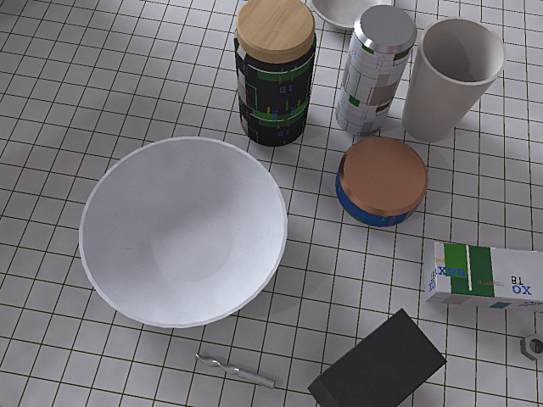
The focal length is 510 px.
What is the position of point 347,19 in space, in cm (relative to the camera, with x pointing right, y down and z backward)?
(8.9, -21.6, -58.9)

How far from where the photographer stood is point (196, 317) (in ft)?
1.348

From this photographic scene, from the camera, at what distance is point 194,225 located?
0.478 metres

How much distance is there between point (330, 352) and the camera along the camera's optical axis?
435 mm

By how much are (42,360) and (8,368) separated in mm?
27

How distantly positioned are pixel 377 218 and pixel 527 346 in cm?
16.9

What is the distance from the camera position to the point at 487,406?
16.43 inches

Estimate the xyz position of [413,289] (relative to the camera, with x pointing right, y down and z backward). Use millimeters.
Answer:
(130, 79, -459)

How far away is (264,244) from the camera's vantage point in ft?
1.481

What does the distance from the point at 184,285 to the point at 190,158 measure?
118mm

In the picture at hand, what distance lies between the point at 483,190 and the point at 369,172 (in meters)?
0.127

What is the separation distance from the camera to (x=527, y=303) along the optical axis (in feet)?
1.411

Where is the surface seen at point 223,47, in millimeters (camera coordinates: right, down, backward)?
(-54, -177, -574)

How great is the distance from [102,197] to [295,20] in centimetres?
22.3

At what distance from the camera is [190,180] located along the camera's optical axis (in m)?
0.486

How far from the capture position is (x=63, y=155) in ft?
1.681

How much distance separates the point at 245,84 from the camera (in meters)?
0.439

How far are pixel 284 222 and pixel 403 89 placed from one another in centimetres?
23.0
